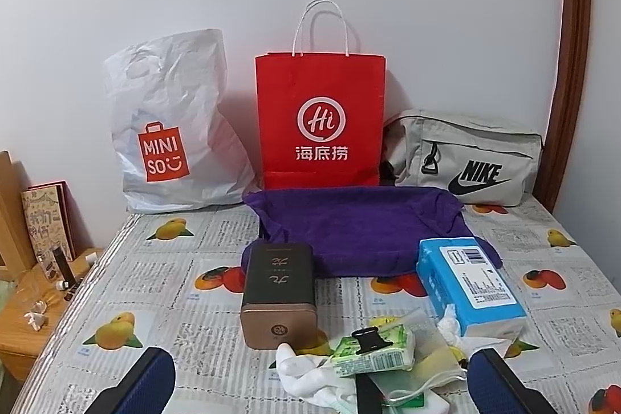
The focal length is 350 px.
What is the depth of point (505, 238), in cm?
58.9
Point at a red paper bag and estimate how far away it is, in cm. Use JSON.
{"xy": [320, 102], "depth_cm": 58.1}
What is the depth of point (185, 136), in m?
0.517
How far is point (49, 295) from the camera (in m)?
0.659
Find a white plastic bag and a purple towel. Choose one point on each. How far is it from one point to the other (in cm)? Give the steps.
White plastic bag: at (183, 157), depth ≈ 53.8 cm
Purple towel: at (361, 231), depth ≈ 57.9 cm
Difference across the image ≈ 32.0 cm
Depth difference = 57.9 - 53.8 = 4.1 cm
Straight-line distance = sqrt(difference across the image^2 + depth difference^2) = sqrt(32.0^2 + 4.1^2) = 32.3 cm
